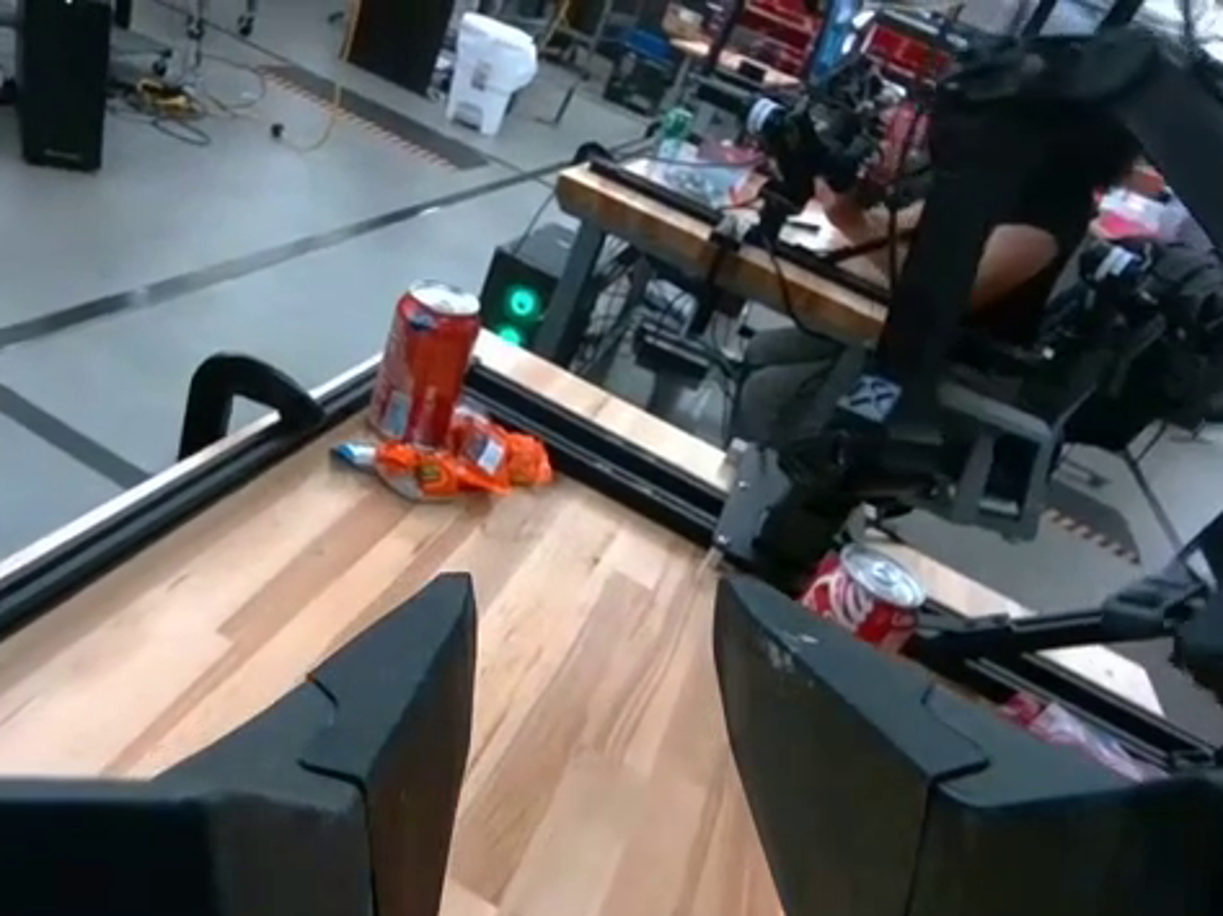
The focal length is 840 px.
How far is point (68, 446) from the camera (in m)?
1.813
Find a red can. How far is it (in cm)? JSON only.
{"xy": [438, 322], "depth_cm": 61.2}
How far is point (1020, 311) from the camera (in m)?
1.581
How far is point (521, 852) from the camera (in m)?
0.418
